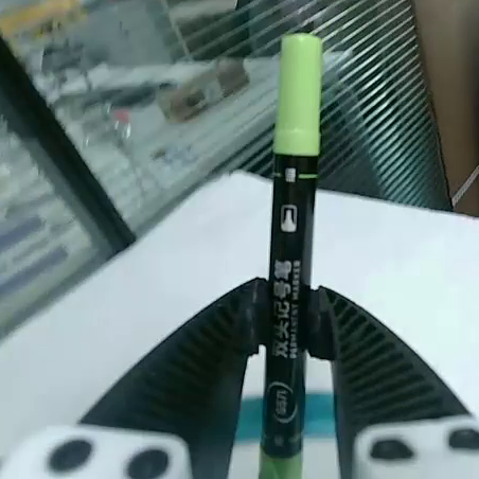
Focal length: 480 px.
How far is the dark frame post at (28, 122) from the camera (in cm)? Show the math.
Real span ≈ 5.1 cm
Edge pixels: (15, 132), (49, 109)
Span in pixels = √((49 − 15)² + (132 − 109)²) = 41 px
Depth = focal length × real span / span in pixels = 480 × 5.1 / 41 = 59.7 cm
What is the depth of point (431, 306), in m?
0.406
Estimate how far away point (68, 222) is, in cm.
65.7
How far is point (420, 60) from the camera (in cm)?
113.7
